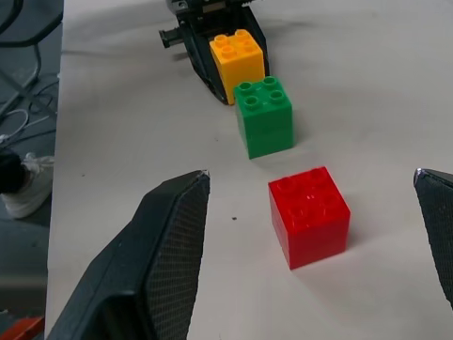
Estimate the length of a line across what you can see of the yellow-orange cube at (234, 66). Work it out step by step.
Actual size ~ 3.1 cm
Edge pixels: (219, 72), (263, 57)
Apparent size = sqrt((263 - 219)**2 + (72 - 57)**2) = 46 px
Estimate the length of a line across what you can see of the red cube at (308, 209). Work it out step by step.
Actual size ~ 4.4 cm
Edge pixels: (297, 175), (324, 257)
Apparent size = sqrt((324 - 297)**2 + (257 - 175)**2) = 86 px
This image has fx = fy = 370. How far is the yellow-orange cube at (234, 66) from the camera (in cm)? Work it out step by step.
Depth = focal length * actual size / apparent size = 370 * 3.1 / 46 = 24.9 cm
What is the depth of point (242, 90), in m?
0.226
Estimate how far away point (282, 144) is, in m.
0.240
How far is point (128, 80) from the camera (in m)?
0.304
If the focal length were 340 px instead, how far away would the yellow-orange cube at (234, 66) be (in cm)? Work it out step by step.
Depth = focal length * actual size / apparent size = 340 * 3.1 / 46 = 22.9 cm
